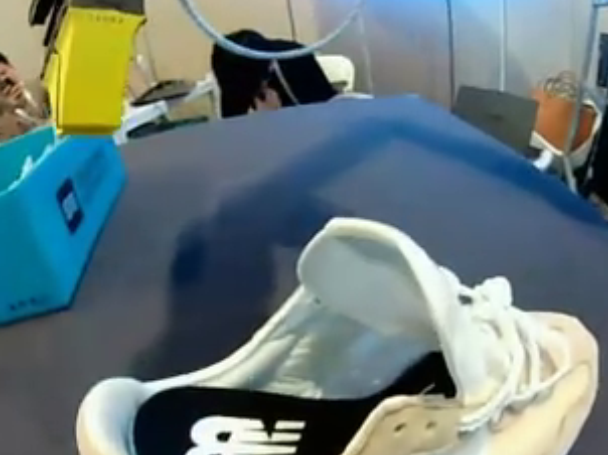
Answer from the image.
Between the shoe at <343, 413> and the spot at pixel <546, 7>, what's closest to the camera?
The shoe at <343, 413>.
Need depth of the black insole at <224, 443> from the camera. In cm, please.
~14.8 centimetres.
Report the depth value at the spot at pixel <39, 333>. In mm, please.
~356 millimetres.
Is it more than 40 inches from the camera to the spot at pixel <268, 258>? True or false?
False.
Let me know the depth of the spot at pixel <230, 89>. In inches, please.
~59.5 inches.
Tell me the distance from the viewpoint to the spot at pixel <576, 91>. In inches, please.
~59.4 inches.
